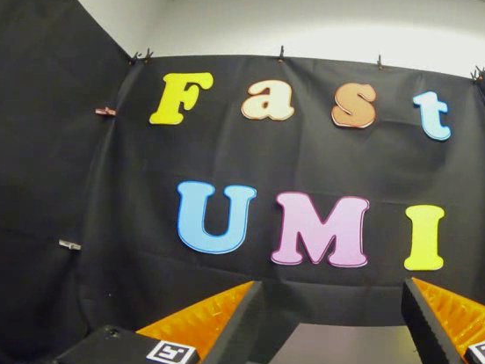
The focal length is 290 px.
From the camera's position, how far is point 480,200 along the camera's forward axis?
0.833 m

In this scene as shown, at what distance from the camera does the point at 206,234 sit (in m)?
1.095

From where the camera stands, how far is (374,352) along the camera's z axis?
38.5 cm

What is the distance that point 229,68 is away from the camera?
133.2 centimetres

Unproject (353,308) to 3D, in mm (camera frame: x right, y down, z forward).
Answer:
(359, 532, 891)

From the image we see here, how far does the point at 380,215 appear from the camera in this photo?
96.8 cm

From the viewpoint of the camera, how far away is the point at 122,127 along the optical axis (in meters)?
1.345

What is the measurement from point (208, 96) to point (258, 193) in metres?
0.587

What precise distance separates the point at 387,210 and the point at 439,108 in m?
0.593

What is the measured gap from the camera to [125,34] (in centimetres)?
194.9

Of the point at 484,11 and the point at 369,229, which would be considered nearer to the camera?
the point at 369,229

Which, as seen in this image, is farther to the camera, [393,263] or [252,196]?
[252,196]

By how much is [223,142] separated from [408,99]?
2.783ft

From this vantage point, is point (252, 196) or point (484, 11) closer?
point (252, 196)

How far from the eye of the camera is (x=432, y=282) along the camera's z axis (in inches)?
32.52

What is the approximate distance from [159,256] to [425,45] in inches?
74.30

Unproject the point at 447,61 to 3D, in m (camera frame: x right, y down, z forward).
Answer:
(1.124, -0.810, 1.197)
